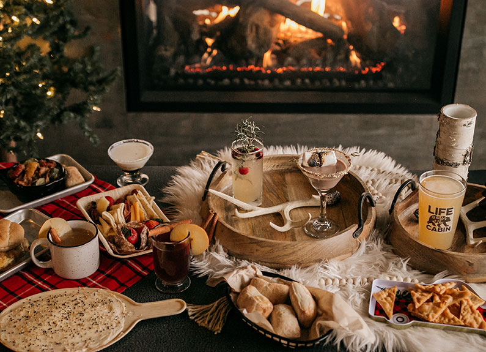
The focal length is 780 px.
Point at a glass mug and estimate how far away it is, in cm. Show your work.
Location: (439, 207)
Edge pixels: (435, 247), (443, 170)
Span in pixels = √((443 − 435)² + (247 − 170)²) = 77 px
True span ≈ 15.4 cm
Distance = focal length × true span / span in pixels = 780 × 15.4 / 77 = 156.0 cm
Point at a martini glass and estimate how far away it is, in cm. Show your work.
Location: (323, 188)
Edge pixels: (319, 237), (329, 148)
Span in pixels = √((329 − 319)² + (237 − 148)²) = 90 px
True span ≈ 18.7 cm
Distance = focal length × true span / span in pixels = 780 × 18.7 / 90 = 162.1 cm
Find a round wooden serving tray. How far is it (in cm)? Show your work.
Location: (293, 239)
Edge pixels: (219, 220), (375, 217)
Span in pixels = √((375 − 219)² + (220 − 217)²) = 156 px
True span ≈ 33.0 cm
Distance = focal length × true span / span in pixels = 780 × 33.0 / 156 = 165.0 cm
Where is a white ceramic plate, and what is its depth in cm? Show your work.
Location: (115, 196)
Edge pixels: (89, 195), (150, 249)
Span in pixels = √((150 − 89)² + (249 − 195)²) = 81 px
True span ≈ 17.7 cm
Distance = focal length × true span / span in pixels = 780 × 17.7 / 81 = 170.4 cm
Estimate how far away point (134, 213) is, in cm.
164.8
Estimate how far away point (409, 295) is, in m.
1.449
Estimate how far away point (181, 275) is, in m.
1.499
